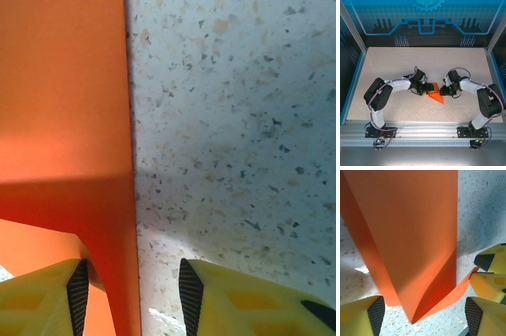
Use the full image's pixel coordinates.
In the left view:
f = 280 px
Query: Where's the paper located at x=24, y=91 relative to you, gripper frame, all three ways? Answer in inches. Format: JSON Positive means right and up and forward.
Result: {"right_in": -1.7, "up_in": 2.1, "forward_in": 1.8}
